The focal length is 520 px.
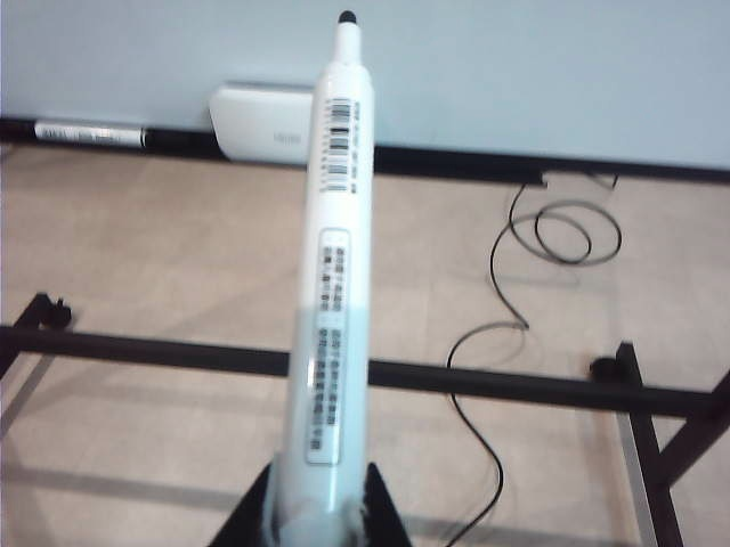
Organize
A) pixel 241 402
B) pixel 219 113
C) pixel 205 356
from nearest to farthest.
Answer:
pixel 219 113 → pixel 205 356 → pixel 241 402

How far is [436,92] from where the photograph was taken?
0.42 meters

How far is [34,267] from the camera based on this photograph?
1330mm

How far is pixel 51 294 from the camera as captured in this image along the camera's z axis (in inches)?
49.72

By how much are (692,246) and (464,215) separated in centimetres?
57.8

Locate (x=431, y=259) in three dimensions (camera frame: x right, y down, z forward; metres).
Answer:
(0.153, -0.032, 1.322)

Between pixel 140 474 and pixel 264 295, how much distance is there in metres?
0.46

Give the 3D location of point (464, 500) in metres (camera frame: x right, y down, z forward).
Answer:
(0.162, 0.399, 0.907)

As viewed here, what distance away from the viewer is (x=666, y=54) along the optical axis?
373 mm

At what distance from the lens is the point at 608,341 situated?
3.722 feet

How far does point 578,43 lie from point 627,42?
0.03 metres

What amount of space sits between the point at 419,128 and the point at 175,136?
219 mm

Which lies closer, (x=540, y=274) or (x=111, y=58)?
(x=111, y=58)

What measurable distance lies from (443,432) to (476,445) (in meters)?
0.07

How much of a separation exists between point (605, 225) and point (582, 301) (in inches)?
11.84

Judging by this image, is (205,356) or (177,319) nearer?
(205,356)

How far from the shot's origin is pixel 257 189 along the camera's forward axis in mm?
1541

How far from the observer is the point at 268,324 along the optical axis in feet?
3.90

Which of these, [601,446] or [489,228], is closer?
[601,446]

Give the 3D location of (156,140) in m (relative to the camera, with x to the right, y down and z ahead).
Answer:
(-0.193, -0.118, 0.469)

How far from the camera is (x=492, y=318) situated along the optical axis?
46.66 inches

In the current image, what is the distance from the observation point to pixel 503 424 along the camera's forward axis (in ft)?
3.29

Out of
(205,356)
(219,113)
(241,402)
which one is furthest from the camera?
(241,402)
